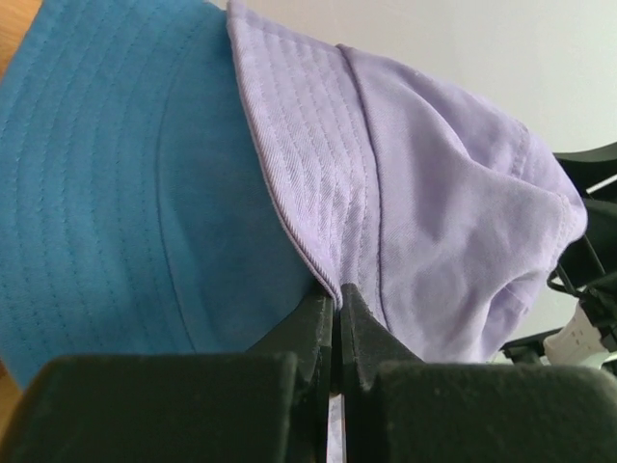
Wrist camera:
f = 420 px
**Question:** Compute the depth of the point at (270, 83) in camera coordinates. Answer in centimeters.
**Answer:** It's 14.9 cm away.

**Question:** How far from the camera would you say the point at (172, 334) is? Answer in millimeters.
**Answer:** Roughly 137 mm from the viewpoint.

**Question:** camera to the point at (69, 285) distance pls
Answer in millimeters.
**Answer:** Around 127 mm.

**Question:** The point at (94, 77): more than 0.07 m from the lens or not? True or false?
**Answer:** true

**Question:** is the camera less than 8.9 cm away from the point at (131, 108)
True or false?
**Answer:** false

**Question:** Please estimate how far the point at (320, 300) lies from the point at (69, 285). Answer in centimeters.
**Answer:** 7.4 cm or so.

